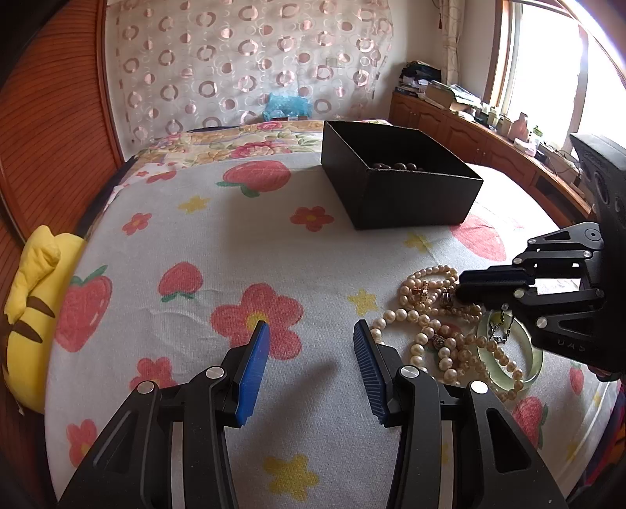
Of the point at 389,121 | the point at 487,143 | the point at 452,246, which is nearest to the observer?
the point at 452,246

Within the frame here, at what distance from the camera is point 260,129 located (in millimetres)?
1115

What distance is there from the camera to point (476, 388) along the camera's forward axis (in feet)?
0.196

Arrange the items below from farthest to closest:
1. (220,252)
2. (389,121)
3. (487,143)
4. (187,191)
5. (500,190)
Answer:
(389,121) > (487,143) > (500,190) > (187,191) > (220,252)

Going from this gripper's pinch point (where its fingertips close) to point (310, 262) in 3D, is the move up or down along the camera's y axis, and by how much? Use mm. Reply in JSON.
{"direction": "up", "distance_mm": 37}

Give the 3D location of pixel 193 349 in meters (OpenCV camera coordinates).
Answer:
(-0.069, 0.048, 0.121)

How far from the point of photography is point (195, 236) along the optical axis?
18.2 cm

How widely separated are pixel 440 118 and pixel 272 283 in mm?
1873

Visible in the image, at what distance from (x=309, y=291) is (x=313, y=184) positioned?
13.3 centimetres

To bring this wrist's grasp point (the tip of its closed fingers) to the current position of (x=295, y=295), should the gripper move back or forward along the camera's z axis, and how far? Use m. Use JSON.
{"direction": "forward", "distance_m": 0.021}

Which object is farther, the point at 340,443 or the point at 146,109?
the point at 146,109

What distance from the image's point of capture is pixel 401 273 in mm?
168

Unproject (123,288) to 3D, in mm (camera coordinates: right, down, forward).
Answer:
(-145, 17, 143)

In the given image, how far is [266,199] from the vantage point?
219 millimetres

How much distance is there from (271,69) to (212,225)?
195.8 cm

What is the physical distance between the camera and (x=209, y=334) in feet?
0.423

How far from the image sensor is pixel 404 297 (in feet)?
0.488

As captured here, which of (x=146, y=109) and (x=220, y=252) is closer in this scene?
(x=220, y=252)

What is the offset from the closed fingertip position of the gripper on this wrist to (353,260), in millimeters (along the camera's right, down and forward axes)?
(30, -39, 43)

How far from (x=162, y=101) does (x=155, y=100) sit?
0.074m

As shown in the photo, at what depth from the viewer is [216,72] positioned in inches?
50.49

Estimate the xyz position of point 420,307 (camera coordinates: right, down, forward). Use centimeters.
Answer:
(7.0, 2.6, 14.3)

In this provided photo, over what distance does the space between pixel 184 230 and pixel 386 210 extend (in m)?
0.170

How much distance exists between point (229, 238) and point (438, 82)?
6.342 ft

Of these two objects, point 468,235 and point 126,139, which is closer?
point 468,235

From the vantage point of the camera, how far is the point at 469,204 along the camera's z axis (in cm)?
19.4

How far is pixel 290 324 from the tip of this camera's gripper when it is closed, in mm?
14
